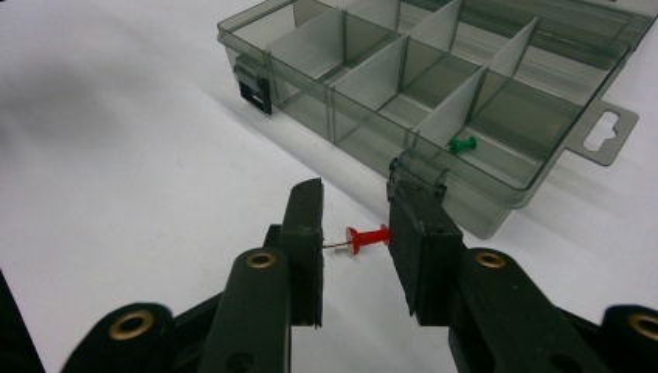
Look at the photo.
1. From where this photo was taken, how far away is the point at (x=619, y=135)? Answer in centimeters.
approx. 14.6 centimeters
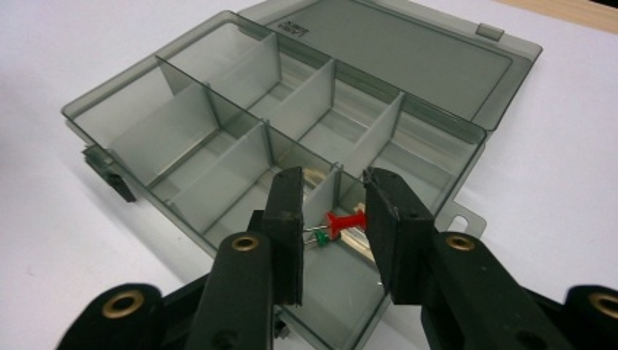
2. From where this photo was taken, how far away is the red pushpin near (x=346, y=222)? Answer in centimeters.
approx. 16.8 centimeters
